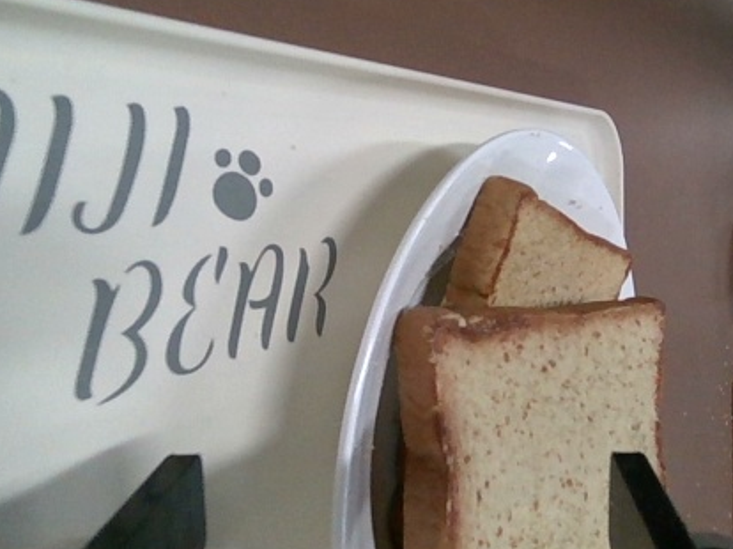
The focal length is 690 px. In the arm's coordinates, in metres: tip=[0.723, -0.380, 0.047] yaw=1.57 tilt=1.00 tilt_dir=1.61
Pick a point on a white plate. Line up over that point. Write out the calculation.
White plate: at (535, 156)
Going straight down, the gripper lands at: (356, 453)
Offset right in the image: about 0.114 m
Offset up in the image: about 0.076 m
Image right, in the arm's axes = (cos(yaw), sin(yaw)) = (cos(1.57), sin(1.57)) = (0.001, 1.000)
Image up, in the arm's axes = (-sin(yaw), cos(yaw)) = (-1.000, 0.001)
Move = offset right * image right + offset up * image up = 0.114 * (0.001, 1.000) + 0.076 * (-1.000, 0.001) = (-0.076, 0.114) m
Goal = tip + move = (0.723, -0.380) + (-0.076, 0.114) = (0.647, -0.266) m
Length of the move = sqrt((-0.076)^2 + 0.114^2) = 0.137 m
Lined up before moving (within 0.02 m)? 0.137 >= 0.02, so no
